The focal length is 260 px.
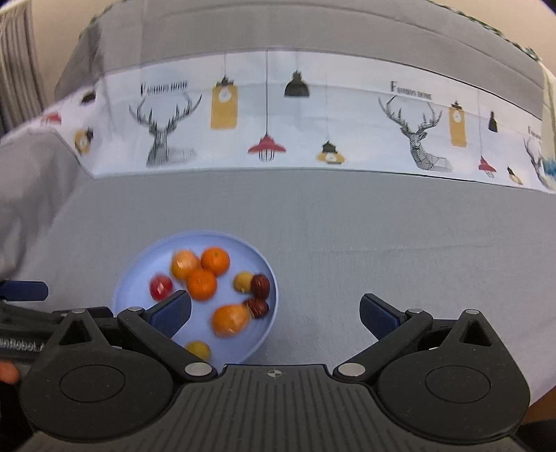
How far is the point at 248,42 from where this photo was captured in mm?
484

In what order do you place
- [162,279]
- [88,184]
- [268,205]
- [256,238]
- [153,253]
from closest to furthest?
1. [162,279]
2. [153,253]
3. [256,238]
4. [268,205]
5. [88,184]

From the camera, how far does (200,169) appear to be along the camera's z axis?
0.509 metres

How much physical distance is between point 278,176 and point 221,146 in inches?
6.29

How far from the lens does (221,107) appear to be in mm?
545

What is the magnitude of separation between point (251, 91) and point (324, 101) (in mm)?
169

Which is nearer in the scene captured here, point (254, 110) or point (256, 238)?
point (256, 238)

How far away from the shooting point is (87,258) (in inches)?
13.41

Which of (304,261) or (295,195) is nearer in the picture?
(304,261)

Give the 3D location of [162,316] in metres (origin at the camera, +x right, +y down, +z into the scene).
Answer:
(-0.049, 0.036, 0.101)

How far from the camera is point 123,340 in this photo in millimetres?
76

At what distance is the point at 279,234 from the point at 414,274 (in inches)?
8.18

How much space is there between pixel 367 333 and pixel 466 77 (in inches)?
29.32

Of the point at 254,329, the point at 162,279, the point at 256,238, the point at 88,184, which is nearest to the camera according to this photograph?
the point at 254,329

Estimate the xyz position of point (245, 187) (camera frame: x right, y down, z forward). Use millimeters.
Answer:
(-55, -83, 465)

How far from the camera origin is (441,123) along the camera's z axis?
544mm

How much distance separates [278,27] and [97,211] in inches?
22.12

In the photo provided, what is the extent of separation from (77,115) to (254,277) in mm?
592

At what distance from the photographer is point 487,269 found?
328 millimetres

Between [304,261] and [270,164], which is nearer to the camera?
[304,261]

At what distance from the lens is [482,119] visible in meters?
0.533

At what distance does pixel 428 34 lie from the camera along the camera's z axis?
1.473ft

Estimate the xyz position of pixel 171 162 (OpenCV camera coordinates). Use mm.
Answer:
(-229, -155, 525)
